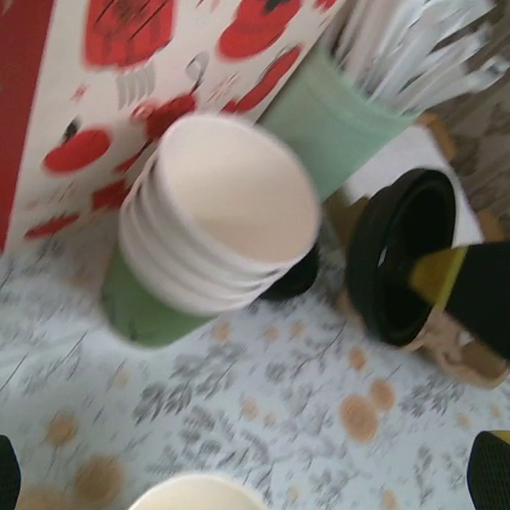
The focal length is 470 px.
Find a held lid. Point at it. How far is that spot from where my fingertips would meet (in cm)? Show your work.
Where the fingertips would meet: at (242, 454), depth ≈ 9.4 cm
Held lid: at (401, 259), depth ≈ 27.2 cm
Ahead = object depth - fingertip depth = 27.2 - 9.4 = 17.8 cm
Right of the fingertips ≈ 9.5 cm
Down from the fingertips ≈ -4.8 cm
Total distance = √(ahead² + right² + down²) = √(17.8² + 9.5² + (-4.8)²) = 20.7 cm
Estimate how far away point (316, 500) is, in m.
0.344
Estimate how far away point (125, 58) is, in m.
0.208
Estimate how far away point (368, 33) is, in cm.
29.4
